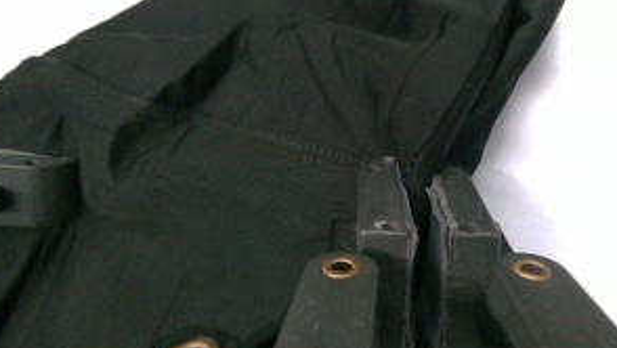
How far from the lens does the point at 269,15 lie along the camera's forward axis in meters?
0.17

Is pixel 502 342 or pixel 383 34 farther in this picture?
pixel 383 34

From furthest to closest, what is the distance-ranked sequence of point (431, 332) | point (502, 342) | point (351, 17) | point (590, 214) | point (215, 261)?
point (351, 17), point (215, 261), point (590, 214), point (431, 332), point (502, 342)

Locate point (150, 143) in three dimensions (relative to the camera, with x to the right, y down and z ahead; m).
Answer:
(-0.054, -0.011, 0.165)

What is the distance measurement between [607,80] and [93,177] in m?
0.17

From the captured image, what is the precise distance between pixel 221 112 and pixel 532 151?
10.0 cm

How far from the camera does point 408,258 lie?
75mm

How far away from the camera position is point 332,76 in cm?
14.3

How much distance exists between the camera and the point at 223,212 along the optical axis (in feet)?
0.47

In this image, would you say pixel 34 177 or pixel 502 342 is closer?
pixel 502 342

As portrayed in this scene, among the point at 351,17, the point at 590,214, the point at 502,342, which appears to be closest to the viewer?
the point at 502,342

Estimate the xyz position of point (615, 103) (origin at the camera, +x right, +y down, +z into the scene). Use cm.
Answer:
(8.4, -1.9, 11.5)

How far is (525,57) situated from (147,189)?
12.0 cm

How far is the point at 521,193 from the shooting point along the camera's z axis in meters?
0.12

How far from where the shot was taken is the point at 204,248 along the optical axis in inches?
5.48

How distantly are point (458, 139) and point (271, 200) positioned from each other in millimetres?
57

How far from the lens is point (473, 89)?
0.10 metres

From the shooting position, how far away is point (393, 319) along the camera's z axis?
0.08m

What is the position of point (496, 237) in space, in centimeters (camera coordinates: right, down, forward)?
(3.1, 1.0, 7.1)

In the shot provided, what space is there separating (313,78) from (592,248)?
0.306 feet

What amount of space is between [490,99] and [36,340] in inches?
5.79

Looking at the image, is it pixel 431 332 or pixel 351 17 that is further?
pixel 351 17

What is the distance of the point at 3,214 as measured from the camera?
0.545 feet
